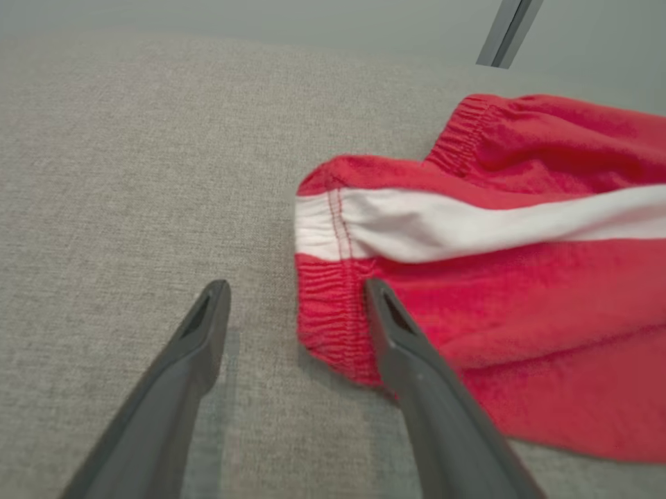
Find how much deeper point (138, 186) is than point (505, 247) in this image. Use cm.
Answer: 3.9
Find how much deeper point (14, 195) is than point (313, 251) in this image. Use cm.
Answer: 3.3
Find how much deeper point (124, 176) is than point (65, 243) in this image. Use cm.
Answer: 2.8
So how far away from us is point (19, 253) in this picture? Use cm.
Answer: 12.5
